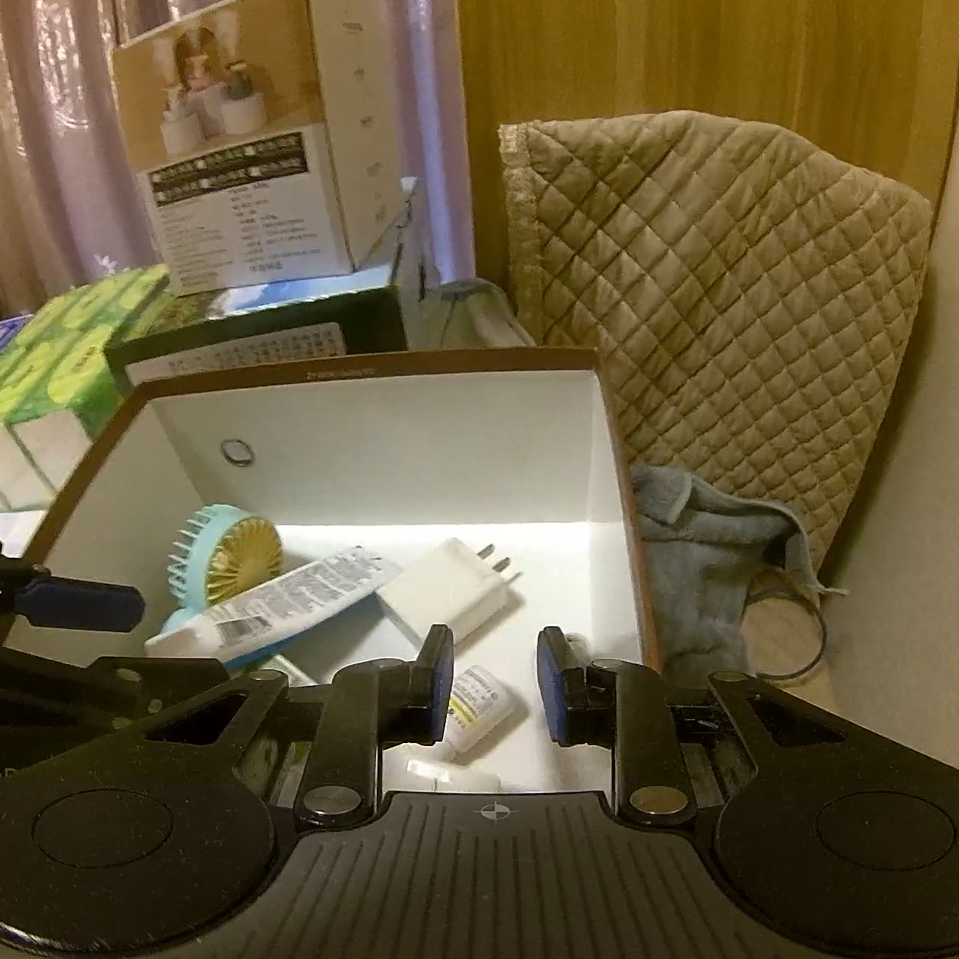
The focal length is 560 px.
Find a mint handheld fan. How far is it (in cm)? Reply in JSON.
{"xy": [228, 554], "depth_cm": 25.1}
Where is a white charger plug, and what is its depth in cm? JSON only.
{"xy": [452, 587], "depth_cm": 26.5}
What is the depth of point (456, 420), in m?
0.27
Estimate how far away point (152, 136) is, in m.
0.22
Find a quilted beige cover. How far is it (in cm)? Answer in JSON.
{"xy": [720, 304], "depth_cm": 44.2}
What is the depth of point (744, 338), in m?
0.46
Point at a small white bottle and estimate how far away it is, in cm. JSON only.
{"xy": [478, 703], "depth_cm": 22.3}
